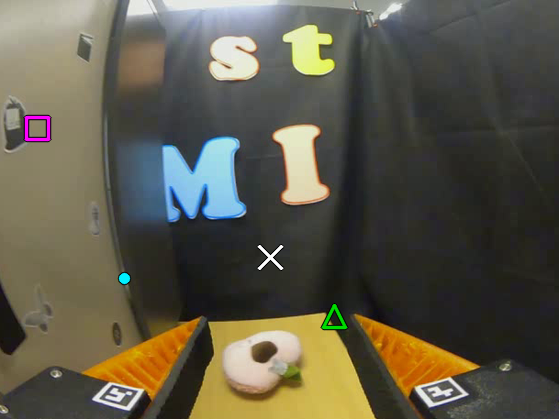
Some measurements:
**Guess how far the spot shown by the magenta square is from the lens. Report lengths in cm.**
20

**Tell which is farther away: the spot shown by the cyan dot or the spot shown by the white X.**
spot shown by the white X

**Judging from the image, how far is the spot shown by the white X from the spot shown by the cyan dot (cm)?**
62

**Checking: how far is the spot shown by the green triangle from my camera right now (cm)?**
104

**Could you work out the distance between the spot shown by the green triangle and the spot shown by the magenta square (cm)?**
110

